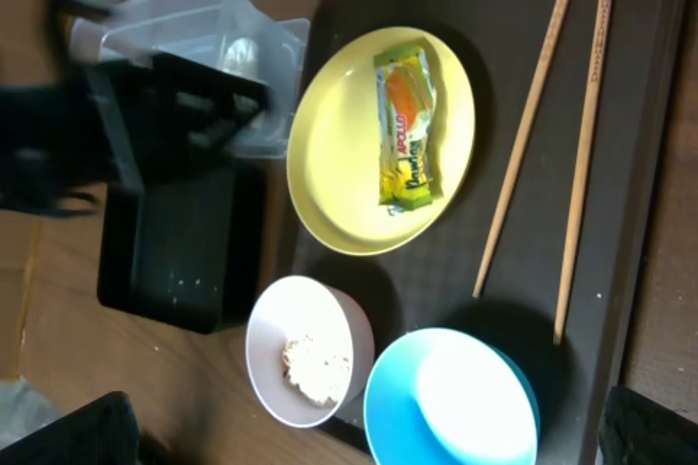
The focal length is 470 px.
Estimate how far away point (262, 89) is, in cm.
28.7
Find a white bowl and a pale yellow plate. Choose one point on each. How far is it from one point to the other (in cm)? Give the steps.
White bowl: at (300, 309), depth ≈ 41.2 cm
Pale yellow plate: at (332, 157), depth ≈ 42.2 cm
Difference in the image plane ≈ 13.8 cm
Depth difference = 42.2 - 41.2 = 1.0 cm
Straight-line distance = √(difference in the image plane² + depth difference²) = √(13.8² + 1.0²) = 13.8 cm
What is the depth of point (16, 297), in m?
0.857
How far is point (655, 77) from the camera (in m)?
0.275
